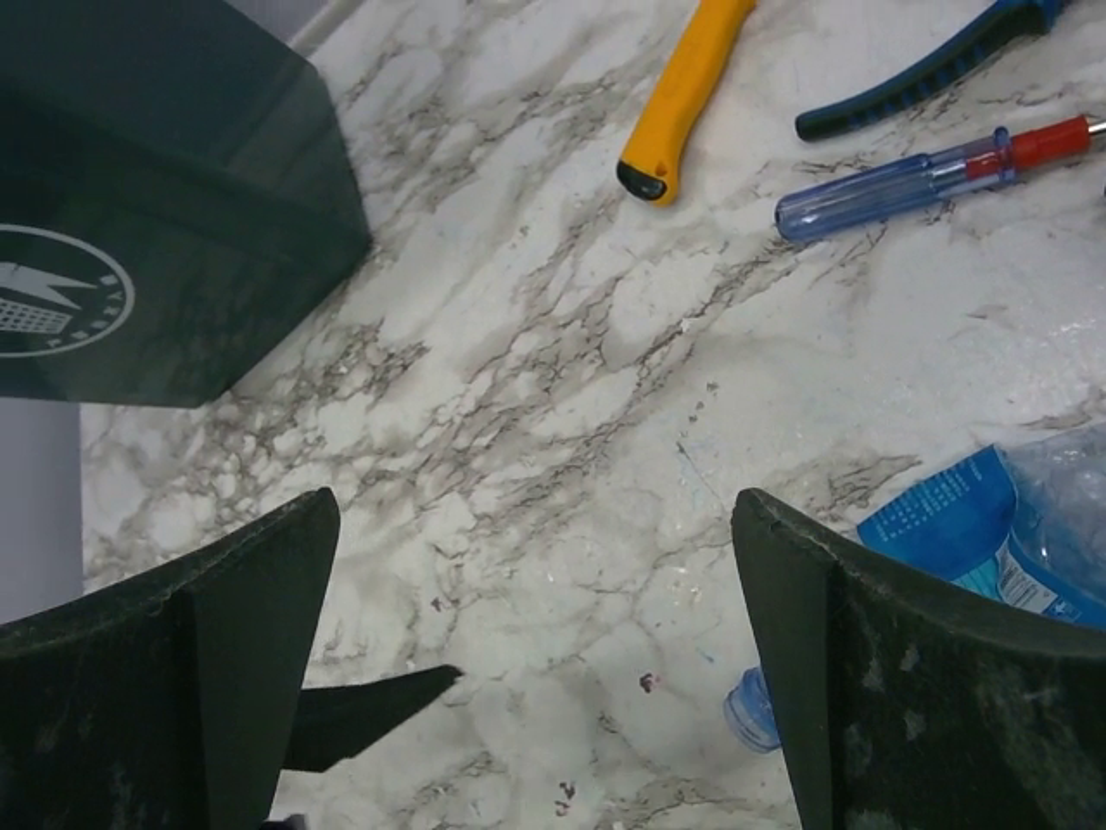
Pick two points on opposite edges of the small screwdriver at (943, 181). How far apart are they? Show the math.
Actual size ≈ 2.0 cm
Endpoints: (934, 153), (949, 200)
Size in pixels = √((949 - 934)² + (200 - 153)²) = 49 px
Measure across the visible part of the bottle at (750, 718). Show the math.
Actual size ≈ 3.3 cm
Endpoints: (740, 680), (759, 752)
Size in pixels = √((759 - 740)² + (752 - 680)²) = 74 px
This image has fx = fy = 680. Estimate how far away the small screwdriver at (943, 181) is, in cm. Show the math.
Depth = focal length × actual size / size in pixels = 680 × 2.0 / 49 = 27.8 cm
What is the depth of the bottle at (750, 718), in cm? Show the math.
Depth = focal length × actual size / size in pixels = 680 × 3.3 / 74 = 30.3 cm
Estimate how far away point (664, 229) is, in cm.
37.3
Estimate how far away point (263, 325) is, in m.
0.53
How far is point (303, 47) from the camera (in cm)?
60.4
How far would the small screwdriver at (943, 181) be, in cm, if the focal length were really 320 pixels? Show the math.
Depth = focal length × actual size / size in pixels = 320 × 2.0 / 49 = 13.1 cm
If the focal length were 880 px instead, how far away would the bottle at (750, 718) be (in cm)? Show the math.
Depth = focal length × actual size / size in pixels = 880 × 3.3 / 74 = 39.2 cm
